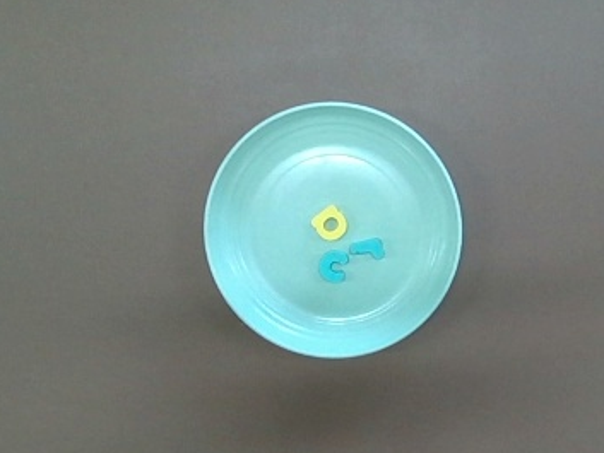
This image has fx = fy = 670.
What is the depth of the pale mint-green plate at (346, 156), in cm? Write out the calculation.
Physical size ≈ 19.7 cm
Edges: (204, 229), (461, 229)
Size in the image = 461 − 204 = 257 px
Distance from the camera = focal length × physical size ÷ size in the image = 670 × 19.7 ÷ 257 = 51.4 cm
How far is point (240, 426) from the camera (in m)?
0.562
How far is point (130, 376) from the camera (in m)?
0.553
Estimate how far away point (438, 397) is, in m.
0.560
